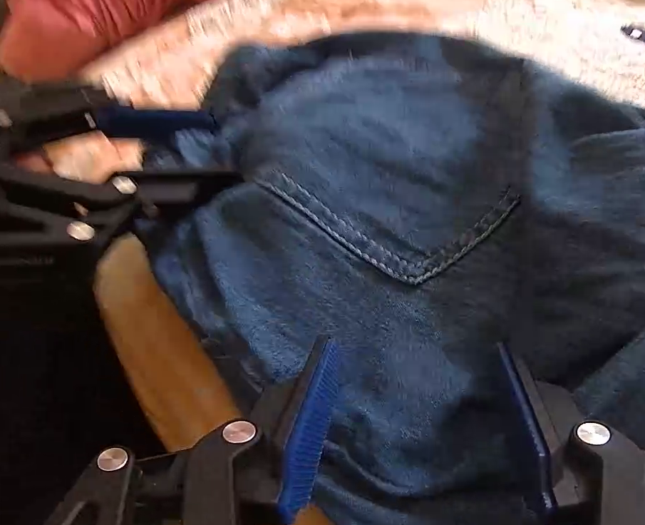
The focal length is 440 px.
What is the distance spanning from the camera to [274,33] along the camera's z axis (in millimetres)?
350

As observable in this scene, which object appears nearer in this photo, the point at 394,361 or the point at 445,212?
the point at 394,361

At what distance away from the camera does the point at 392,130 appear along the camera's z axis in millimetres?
161

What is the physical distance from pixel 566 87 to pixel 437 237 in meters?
0.071

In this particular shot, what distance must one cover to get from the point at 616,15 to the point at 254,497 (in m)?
0.330

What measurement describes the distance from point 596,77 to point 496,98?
0.084 meters

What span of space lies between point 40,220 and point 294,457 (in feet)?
0.331

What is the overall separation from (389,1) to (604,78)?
20.7cm

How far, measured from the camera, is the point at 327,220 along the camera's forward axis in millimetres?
147

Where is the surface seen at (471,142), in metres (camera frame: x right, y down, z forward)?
(0.055, -0.046, 0.154)

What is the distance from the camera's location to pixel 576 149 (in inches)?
4.76

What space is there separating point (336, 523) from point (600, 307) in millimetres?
95

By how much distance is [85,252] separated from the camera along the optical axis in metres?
0.121

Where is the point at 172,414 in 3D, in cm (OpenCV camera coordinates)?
(-6.8, 6.5, 17.6)

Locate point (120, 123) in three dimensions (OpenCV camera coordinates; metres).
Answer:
(-0.097, -0.061, 0.182)

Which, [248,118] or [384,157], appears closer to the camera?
[384,157]

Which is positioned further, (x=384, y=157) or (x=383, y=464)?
(x=384, y=157)

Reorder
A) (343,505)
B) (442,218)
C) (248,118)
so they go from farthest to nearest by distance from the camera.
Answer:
(248,118) → (442,218) → (343,505)

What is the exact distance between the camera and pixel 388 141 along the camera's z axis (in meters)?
0.158

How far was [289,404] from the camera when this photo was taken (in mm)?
91

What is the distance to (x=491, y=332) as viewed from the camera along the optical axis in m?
0.118

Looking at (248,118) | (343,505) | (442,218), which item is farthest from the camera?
(248,118)

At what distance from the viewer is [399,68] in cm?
18.4
